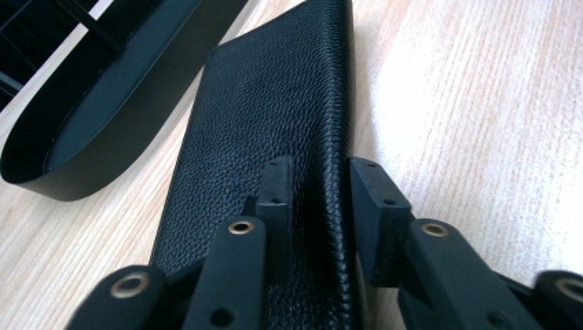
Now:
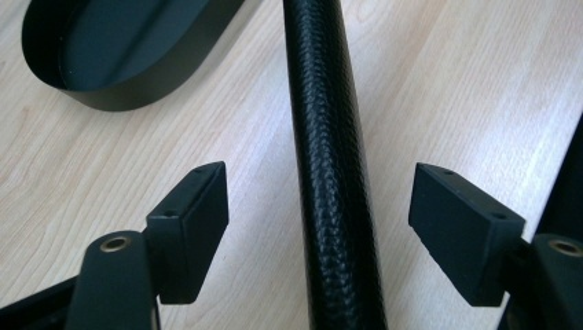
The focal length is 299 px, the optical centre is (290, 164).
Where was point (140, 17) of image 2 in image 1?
[115, 106]
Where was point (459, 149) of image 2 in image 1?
[452, 186]
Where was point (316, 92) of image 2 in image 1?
moved
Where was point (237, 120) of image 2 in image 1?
hidden
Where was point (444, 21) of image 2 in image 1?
[406, 32]
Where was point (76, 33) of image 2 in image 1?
[65, 132]
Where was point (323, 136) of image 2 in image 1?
moved
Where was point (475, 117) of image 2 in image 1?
[468, 136]
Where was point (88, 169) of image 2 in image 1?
[35, 268]
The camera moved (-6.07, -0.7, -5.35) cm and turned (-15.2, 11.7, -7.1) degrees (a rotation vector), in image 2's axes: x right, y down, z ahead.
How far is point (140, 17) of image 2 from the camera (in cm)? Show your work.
In image 1: (115, 106)
Lens distortion: small
With the camera's turn undone = (115, 106) rotated by (15.2, -11.7, 7.1) degrees = (9, -35)
Disparity in x = 9 - 140 = -131 px
Pixels from centre = 9 - 290 = -281 px
Depth = (focal length × move right - pixels from centre × move ahead) / disparity = (299 × (-6.07) - (-281) × (-5.35)) / (-131) = (-1814.93 - 1503.35) / (-131) = -3318.28 / (-131) = 25.3 cm
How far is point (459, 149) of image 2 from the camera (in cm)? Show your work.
In image 1: (452, 186)
Lens distortion: small
With the camera's turn undone = (452, 186) rotated by (15.2, -11.7, 7.1) degrees = (382, 122)
Disparity in x = 382 - 459 = -77 px
Pixels from centre = 382 - 290 = 92 px
Depth = (focal length × move right - pixels from centre × move ahead) / disparity = (299 × (-6.07) - 92 × (-5.35)) / (-77) = (-1814.93 - (-492.2)) / (-77) = -1322.73 / (-77) = 17.2 cm
